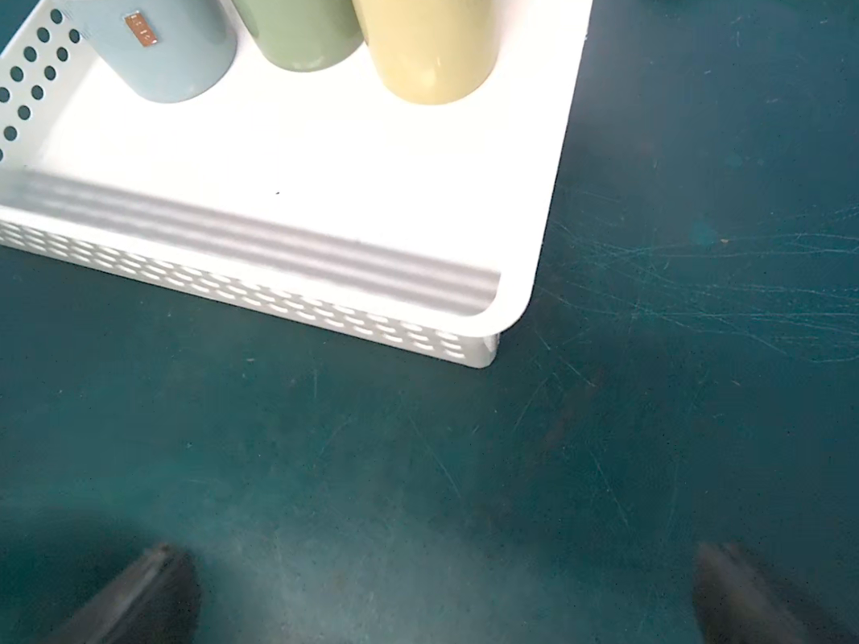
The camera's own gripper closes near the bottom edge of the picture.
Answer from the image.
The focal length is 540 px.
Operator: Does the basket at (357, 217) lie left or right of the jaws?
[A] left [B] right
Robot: [A] left
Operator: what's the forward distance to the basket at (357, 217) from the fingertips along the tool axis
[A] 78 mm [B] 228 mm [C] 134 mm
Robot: [B] 228 mm
